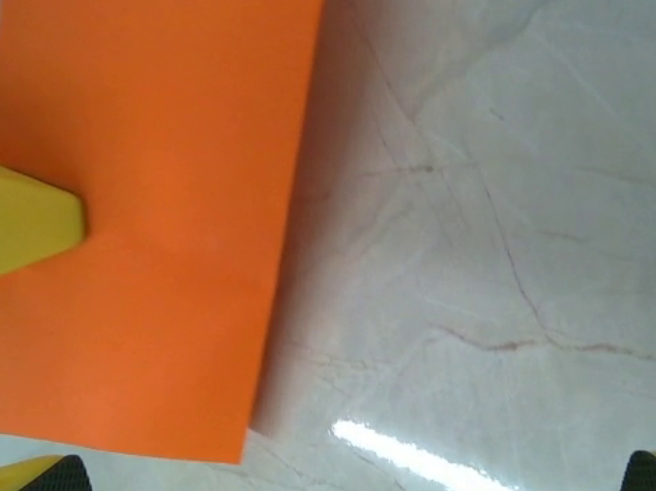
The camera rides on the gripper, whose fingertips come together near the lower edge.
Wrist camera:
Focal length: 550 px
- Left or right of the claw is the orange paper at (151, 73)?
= left
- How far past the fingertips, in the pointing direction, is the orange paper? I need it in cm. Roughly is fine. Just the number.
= 10
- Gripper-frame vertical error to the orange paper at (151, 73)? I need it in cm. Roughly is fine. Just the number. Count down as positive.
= -6
